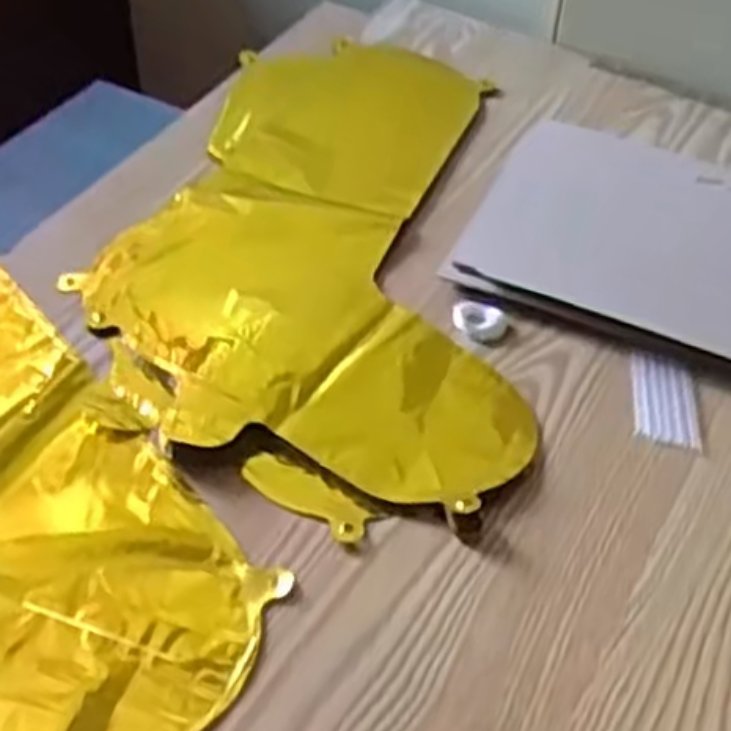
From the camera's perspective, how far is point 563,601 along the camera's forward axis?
1.566 ft

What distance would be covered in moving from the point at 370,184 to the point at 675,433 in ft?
0.86

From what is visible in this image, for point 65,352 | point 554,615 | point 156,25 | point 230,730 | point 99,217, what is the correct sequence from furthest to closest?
point 156,25 → point 99,217 → point 65,352 → point 554,615 → point 230,730

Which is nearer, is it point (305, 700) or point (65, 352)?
point (305, 700)

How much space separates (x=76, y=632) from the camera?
45.1 centimetres

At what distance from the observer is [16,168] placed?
2.517 feet

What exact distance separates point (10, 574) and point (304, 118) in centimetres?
40.1

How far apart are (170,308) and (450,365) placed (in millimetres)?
159

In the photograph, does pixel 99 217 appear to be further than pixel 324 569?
Yes

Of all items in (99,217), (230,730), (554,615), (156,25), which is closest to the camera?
(230,730)

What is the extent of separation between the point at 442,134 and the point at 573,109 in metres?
0.10

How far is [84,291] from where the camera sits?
2.044 ft

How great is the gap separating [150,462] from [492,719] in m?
0.21

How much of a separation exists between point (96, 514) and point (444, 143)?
37.1 cm

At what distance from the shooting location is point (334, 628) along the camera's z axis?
46.3 centimetres

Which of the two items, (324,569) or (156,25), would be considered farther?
(156,25)

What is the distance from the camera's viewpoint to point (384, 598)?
47.5cm

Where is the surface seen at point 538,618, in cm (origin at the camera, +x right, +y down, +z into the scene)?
(7.6, 11.2, 47.0)

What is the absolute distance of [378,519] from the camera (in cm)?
50.6

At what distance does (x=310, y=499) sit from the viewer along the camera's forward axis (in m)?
0.51

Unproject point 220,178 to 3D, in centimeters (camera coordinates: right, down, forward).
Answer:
(-9.4, -12.1, 70.2)

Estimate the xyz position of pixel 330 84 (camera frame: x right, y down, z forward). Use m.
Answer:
(-0.025, -0.202, 0.786)

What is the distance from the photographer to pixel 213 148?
0.73 meters
